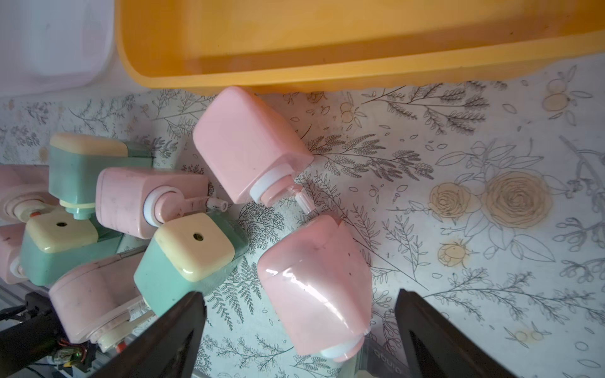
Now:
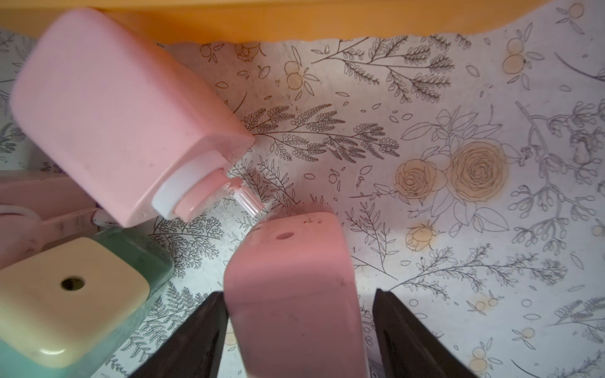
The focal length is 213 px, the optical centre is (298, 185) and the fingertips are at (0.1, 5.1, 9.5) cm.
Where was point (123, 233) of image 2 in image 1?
[221, 216]
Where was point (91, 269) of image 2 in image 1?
[206, 231]
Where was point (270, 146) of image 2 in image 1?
[325, 163]
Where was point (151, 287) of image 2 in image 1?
[235, 252]
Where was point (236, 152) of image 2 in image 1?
[300, 167]
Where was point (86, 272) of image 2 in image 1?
[204, 232]
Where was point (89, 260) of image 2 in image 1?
[206, 226]
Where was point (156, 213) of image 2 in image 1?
[250, 198]
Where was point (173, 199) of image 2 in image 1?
[261, 190]
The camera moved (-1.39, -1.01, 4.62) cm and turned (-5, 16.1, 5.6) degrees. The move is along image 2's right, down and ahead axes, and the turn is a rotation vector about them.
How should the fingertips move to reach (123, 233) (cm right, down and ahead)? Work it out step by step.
Same point in image 1: (221, 216)
Lens distortion: small
Corrected for the turn = (221, 216) rotated by (5, -16.1, -5.6) degrees = (148, 212)
Shift in x = 148 - 123 = 25 px
Pixels from centre = 148 - 298 = -150 px
Depth = (focal length * move right - pixels from centre * move ahead) / shift = (213 * (-1.39) - (-150) * 4.62) / 25 = (-296.07 - (-693)) / 25 = 396.93 / 25 = 15.9 cm
Right of the camera ~ -13.1 cm
Down from the camera ~ 3.4 cm
From the fingertips = (right, down, depth) - fingertips = (-13.1, 3.4, 15.9) - (0.1, 5.1, 9.5) = (-13.2, -1.7, 6.4) cm
Between the fingers? no
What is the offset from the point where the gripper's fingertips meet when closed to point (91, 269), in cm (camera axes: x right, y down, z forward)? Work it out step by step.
Same point in image 1: (206, 231)
Lens distortion: small
Corrected for the turn = (206, 231) rotated by (5, -16.1, -5.6) degrees = (131, 232)
Shift in x = 131 - 91 = 40 px
Pixels from centre = 131 - 298 = -167 px
Depth = (focal length * move right - pixels from centre * move ahead) / shift = (213 * (-1.39) - (-167) * 4.62) / 40 = (-296.07 - (-771.54)) / 40 = 475.47 / 40 = 11.9 cm
Right of the camera ~ -11.6 cm
Down from the camera ~ 4.4 cm
From the fingertips = (right, down, depth) - fingertips = (-11.6, 4.4, 11.9) - (0.1, 5.1, 9.5) = (-11.7, -0.7, 2.4) cm
Between the fingers? no
